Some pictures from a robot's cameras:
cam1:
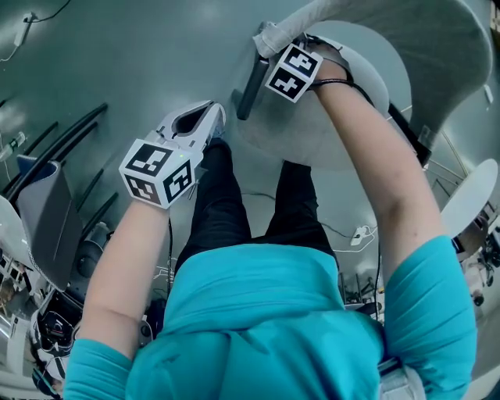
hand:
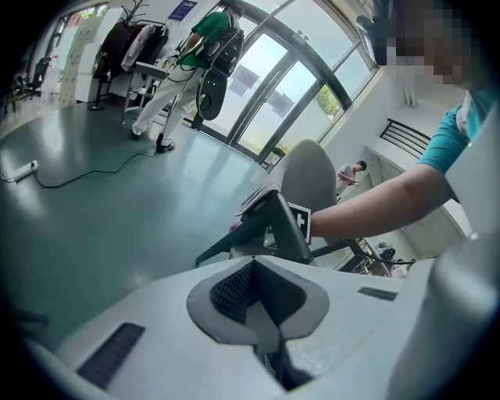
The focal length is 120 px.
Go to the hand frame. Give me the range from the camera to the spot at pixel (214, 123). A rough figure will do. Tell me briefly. Roughly 207 cm.
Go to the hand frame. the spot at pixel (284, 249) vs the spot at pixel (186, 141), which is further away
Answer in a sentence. The spot at pixel (186, 141), it's more distant.
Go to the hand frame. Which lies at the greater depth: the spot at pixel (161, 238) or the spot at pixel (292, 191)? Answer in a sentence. The spot at pixel (161, 238) is further.
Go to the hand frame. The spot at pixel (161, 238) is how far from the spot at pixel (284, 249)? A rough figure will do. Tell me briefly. Roughly 70 cm in a straight line.
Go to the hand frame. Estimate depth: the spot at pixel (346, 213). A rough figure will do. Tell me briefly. About 20 cm.
